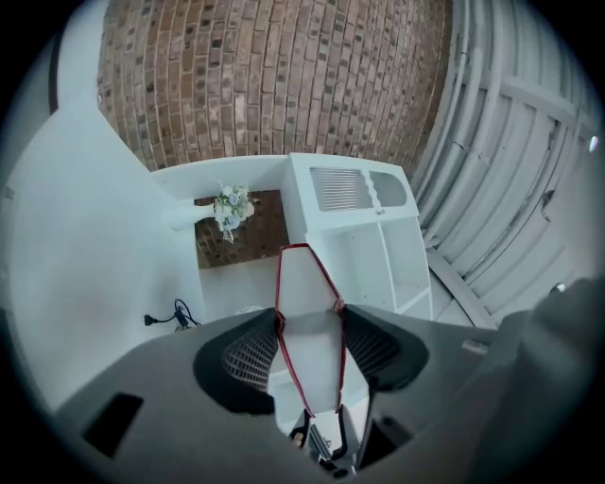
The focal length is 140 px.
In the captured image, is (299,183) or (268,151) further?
(268,151)

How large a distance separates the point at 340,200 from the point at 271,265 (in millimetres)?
831

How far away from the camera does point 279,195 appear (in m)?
0.83

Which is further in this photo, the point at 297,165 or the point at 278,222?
the point at 278,222

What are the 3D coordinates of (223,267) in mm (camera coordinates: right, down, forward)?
(-675, 229, 1061)

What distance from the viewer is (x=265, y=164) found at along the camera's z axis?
19.07 inches

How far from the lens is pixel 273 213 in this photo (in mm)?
906

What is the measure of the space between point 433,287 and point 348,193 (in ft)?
4.85

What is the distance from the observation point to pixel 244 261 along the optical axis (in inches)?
43.61

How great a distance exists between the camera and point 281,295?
0.335ft

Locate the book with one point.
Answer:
(311, 285)

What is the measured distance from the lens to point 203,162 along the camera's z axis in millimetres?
381

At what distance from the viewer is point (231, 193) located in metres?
0.49

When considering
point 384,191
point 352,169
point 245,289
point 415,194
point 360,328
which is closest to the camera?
point 360,328

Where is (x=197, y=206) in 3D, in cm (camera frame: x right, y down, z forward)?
(-44.8, -13.5, 49.6)

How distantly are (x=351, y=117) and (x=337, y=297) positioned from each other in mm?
937

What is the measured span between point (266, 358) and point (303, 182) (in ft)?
1.55

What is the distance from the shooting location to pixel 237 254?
1.04m
